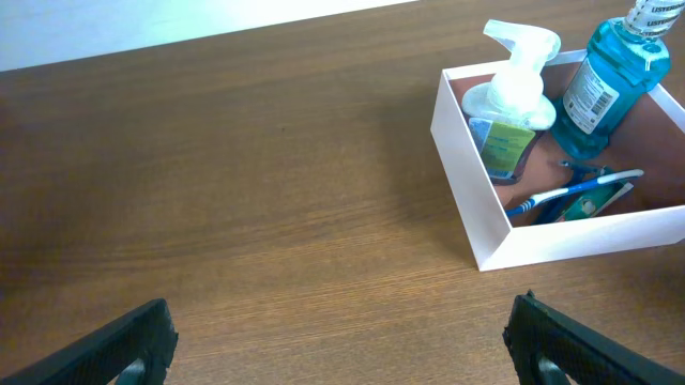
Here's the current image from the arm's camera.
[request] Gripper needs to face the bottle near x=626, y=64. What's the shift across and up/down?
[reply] right by 252 mm, up by 40 mm
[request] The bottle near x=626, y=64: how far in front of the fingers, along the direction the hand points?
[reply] 254 mm
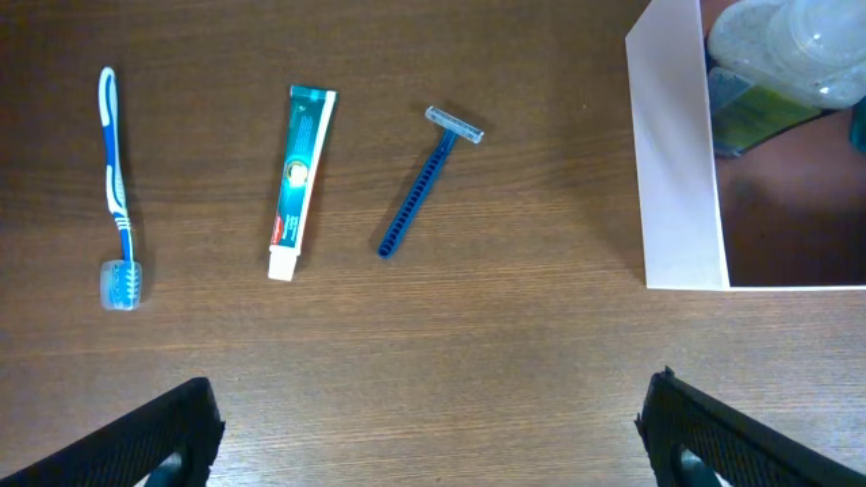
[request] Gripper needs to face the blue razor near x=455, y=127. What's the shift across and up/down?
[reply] right by 16 mm, up by 8 mm
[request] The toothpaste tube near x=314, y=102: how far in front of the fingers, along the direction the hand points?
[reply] 271 mm
